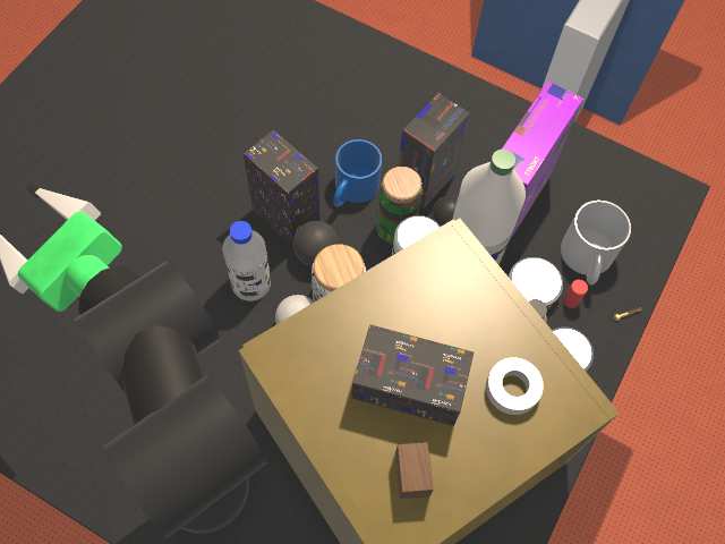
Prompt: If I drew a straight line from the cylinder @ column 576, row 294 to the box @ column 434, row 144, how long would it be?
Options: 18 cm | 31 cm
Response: 31 cm

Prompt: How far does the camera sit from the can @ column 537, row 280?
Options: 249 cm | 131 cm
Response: 131 cm

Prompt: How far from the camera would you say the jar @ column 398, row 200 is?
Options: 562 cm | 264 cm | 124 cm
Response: 124 cm

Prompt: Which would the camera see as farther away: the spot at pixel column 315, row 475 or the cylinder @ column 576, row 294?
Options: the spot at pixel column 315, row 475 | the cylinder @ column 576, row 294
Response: the cylinder @ column 576, row 294

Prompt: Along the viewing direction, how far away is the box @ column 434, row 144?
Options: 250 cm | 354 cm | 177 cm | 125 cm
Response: 125 cm

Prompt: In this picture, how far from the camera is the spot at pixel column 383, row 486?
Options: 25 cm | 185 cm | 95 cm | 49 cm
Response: 95 cm

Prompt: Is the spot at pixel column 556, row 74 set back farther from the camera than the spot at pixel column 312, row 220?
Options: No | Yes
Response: Yes

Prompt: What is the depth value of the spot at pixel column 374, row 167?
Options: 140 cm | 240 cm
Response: 140 cm

